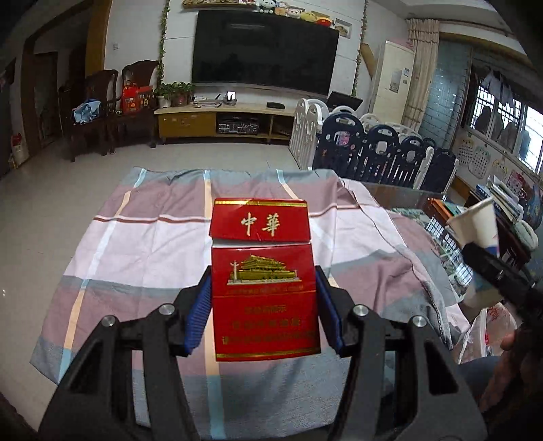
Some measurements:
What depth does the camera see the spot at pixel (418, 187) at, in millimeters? 1671
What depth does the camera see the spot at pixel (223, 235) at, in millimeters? 112
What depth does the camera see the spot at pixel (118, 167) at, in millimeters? 1561
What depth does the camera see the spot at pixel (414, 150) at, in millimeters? 1425
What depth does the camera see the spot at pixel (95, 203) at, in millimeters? 1150
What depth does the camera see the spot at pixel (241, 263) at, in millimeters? 108
